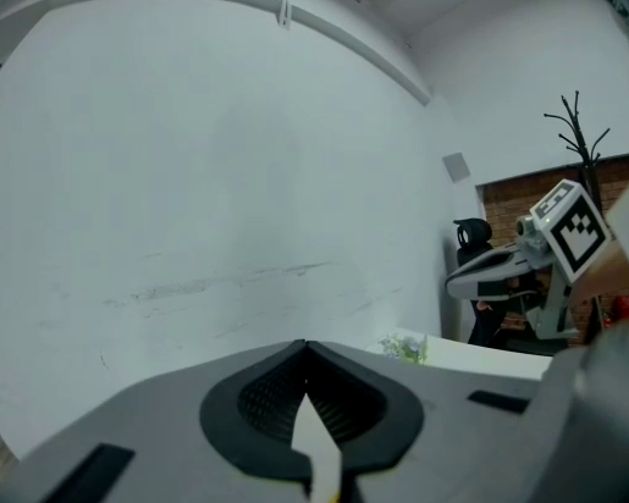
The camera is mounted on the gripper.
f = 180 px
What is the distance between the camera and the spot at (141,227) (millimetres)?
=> 264 mm
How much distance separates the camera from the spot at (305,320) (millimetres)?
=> 441 mm
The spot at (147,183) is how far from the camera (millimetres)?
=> 270 mm
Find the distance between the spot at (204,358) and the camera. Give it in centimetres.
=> 30.8 cm
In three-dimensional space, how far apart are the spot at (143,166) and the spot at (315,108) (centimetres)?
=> 52.4 cm
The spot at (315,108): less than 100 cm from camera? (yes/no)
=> yes
